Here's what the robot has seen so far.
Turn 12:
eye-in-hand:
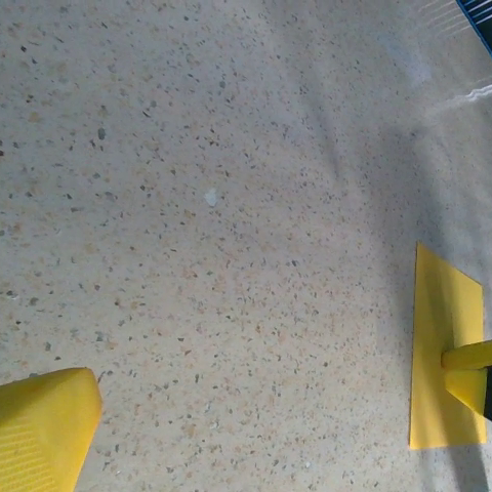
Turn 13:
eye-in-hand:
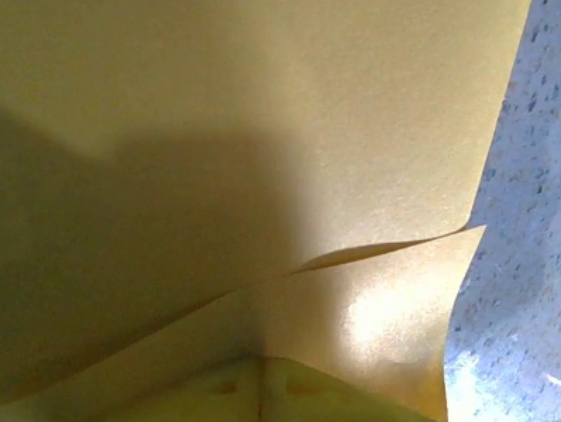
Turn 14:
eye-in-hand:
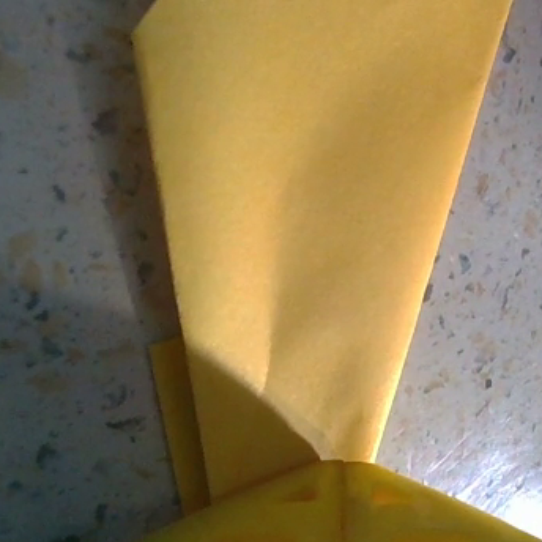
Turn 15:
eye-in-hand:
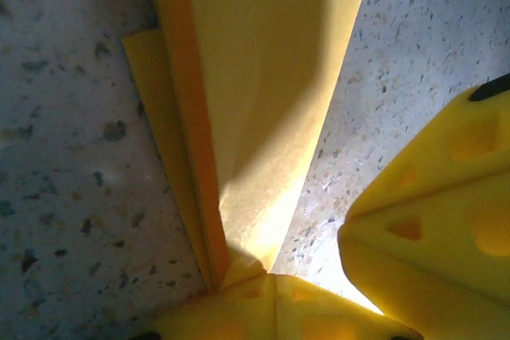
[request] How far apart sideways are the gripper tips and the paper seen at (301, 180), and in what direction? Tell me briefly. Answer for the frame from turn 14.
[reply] Looks like 0.5 centimetres to the left.
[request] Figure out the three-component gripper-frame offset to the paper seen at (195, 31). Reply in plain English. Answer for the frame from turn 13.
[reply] Estimate: 0.8 centimetres to the left, 5.9 centimetres up and 0.1 centimetres back.
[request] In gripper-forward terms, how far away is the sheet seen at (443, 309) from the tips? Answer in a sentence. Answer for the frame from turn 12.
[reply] It's 28.6 centimetres.
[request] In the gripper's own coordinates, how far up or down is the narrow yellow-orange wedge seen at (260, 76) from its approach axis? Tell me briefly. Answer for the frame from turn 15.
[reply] Just 5.5 centimetres up.
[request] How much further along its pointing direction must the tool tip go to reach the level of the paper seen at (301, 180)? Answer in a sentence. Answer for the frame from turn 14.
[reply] I'd say 0.6 centimetres.
